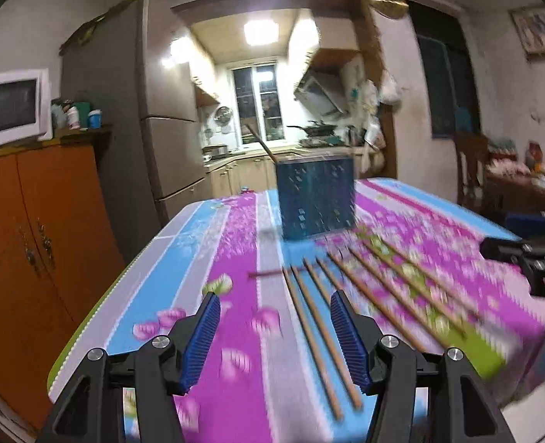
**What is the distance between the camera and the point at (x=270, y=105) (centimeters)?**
Around 356.9 centimeters

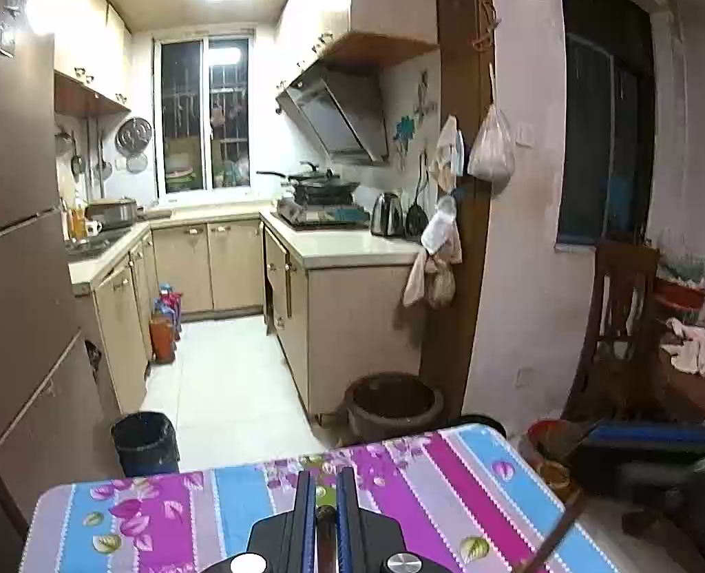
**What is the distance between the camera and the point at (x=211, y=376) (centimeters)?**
Around 230.6 centimeters

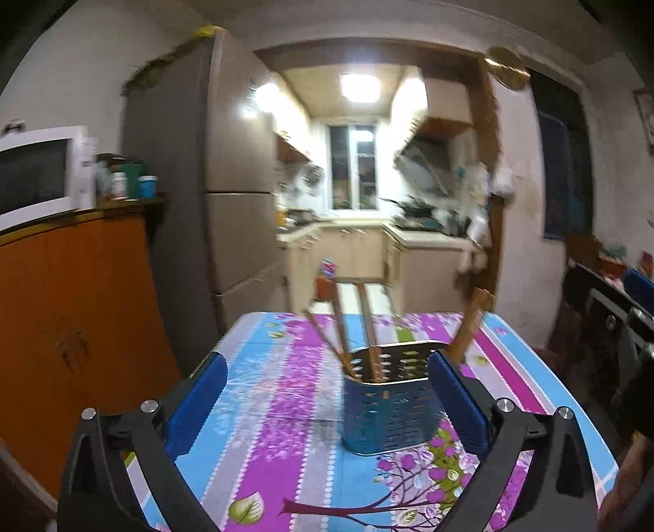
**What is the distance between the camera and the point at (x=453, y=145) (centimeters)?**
Around 178.5 centimeters

